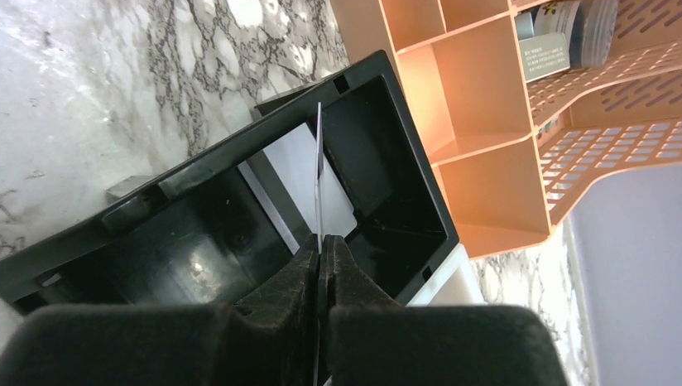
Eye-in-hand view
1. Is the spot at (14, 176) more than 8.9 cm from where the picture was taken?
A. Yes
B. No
A
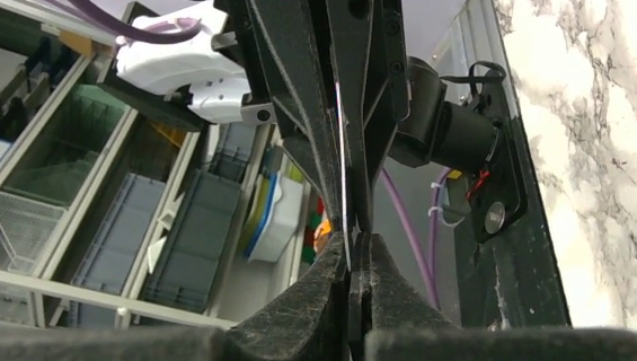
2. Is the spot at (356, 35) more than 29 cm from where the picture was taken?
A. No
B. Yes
A
